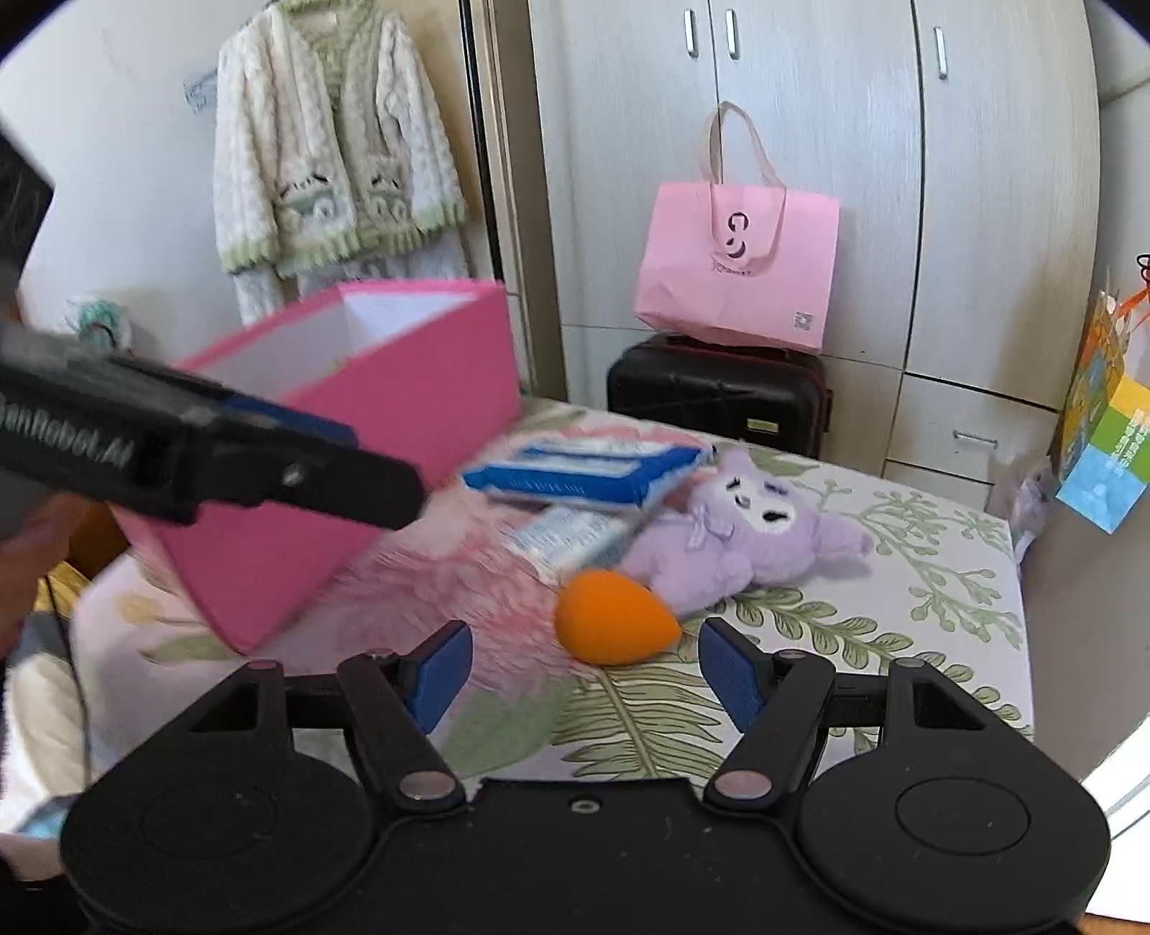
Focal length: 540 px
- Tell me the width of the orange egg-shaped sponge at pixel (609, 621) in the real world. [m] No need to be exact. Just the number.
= 0.05
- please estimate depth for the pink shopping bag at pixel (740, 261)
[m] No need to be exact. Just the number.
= 0.75
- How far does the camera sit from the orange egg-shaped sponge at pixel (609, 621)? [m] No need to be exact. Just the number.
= 0.21
